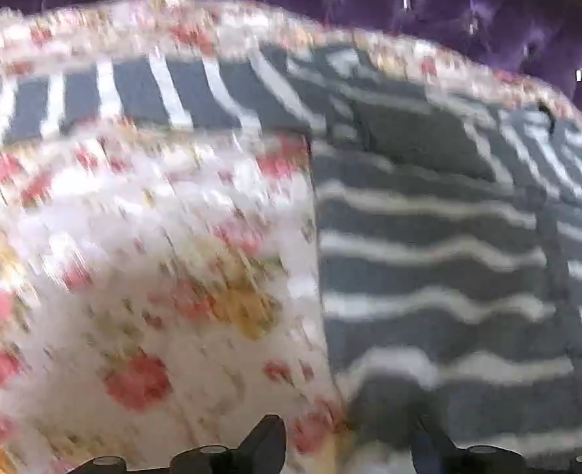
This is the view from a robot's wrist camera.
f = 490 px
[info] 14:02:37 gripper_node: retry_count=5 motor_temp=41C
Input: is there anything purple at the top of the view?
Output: yes, there is
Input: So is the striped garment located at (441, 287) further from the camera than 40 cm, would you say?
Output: No
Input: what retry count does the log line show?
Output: 5 retries
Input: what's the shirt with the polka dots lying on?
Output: the shirt actually has stripes, not polka dots, and it's lying on a floral cloth.
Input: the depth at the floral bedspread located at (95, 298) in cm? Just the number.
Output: 17.8
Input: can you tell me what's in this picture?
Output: a grey and white top is spread out on a flowery cover, with something purple behind it and dark gripper tips at the bottom edge.
